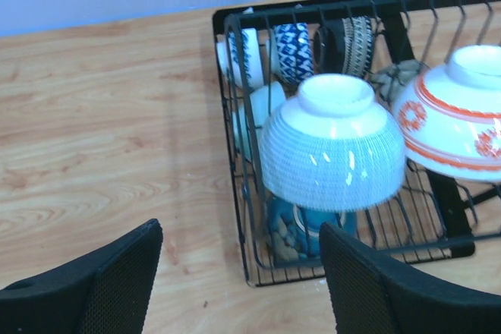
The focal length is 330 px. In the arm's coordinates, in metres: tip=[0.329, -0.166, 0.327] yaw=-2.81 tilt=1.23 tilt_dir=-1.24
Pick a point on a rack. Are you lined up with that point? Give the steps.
Rack: pixel (446, 212)
Going straight down, the gripper lands at: (240, 280)
Gap right in the picture ≈ 0.272 m
Gap up in the picture ≈ 0.087 m
Picture right, in the arm's axes = (cos(yaw), sin(yaw)) = (cos(-2.81), sin(-2.81)) = (-0.946, -0.326)
Picture up, in the arm's axes = (-sin(yaw), cos(yaw)) = (0.326, -0.946)
Move = gap right · picture right + gap up · picture up = 0.272 · (-0.946, -0.326) + 0.087 · (0.326, -0.946) = (-0.229, -0.171) m
Target = tip + move = (0.329, -0.166) + (-0.229, -0.171) = (0.100, -0.337) m
Distance to move = √((-0.229)² + (-0.171)²) = 0.286 m
Lined up (within 0.02 m)? 0.286 ≥ 0.02, so no
